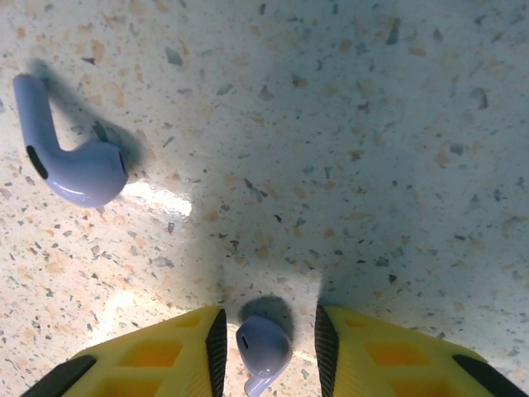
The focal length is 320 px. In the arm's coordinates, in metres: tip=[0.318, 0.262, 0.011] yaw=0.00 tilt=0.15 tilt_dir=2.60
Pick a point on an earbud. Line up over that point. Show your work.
Earbud: at (263, 343)
Spot straight below the gripper: (270, 322)
Gap right in the image ≈ -0.002 m
Gap up in the image ≈ -0.003 m
Image right, in the arm's axes = (cos(yaw), sin(yaw)) = (cos(0.00), sin(0.00)) = (1.000, 0.000)
Image up, in the arm's axes = (-sin(yaw), cos(yaw)) = (0.000, 1.000)
Move = gap right * image right + gap up * image up = -0.002 * (1.000, 0.000) + (-0.003) * (0.000, 1.000) = (-0.002, -0.003) m
Target = tip + move = (0.318, 0.262) + (-0.002, -0.003) = (0.316, 0.259) m
Length of the move = sqrt((-0.002)^2 + (-0.003)^2) = 0.004 m
Lined up before the move (within 0.02 m)? 0.004 < 0.02, so yes
